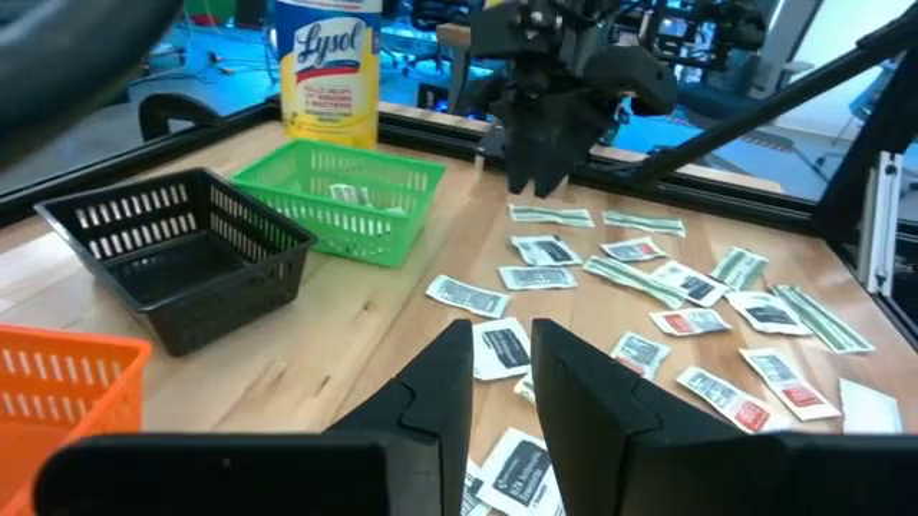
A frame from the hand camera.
If the gripper moves left in the camera's view, relative to the long green-striped strip packet at [737, 271] is it heading away from it or toward it? Return JSON. Answer: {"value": "away from it"}
After spinning the image half a turn, is the orange bin at [72, 373] on the left-hand side? Return JSON. Answer: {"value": "no"}
Which way should the gripper drift, right or left, to bump into the long green-striped strip packet at [737, 271]? Return JSON. Answer: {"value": "right"}
